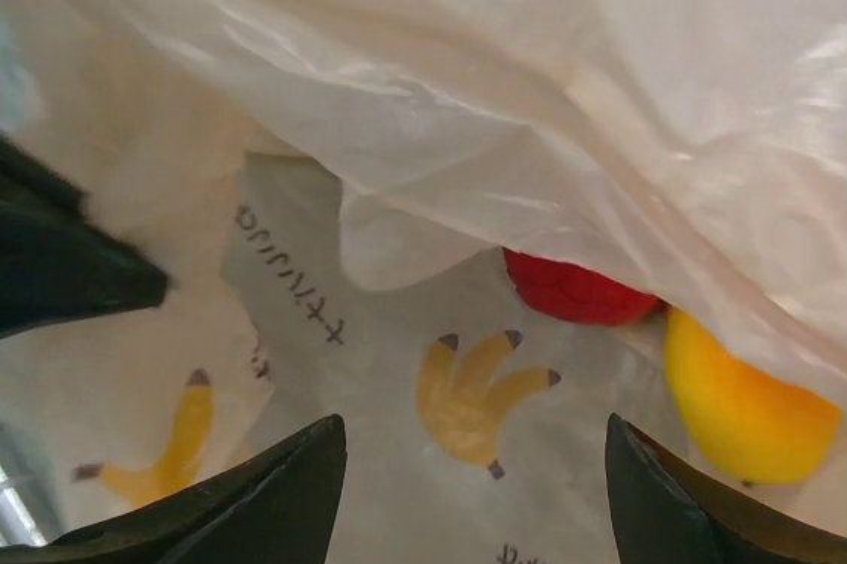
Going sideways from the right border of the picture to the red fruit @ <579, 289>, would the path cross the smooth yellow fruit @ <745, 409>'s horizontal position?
yes
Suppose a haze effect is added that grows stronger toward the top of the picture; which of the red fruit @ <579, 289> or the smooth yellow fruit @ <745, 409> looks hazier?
the red fruit
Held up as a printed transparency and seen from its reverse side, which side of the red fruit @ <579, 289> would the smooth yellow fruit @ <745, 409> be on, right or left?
left
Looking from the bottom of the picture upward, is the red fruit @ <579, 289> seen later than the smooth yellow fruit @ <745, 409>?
yes
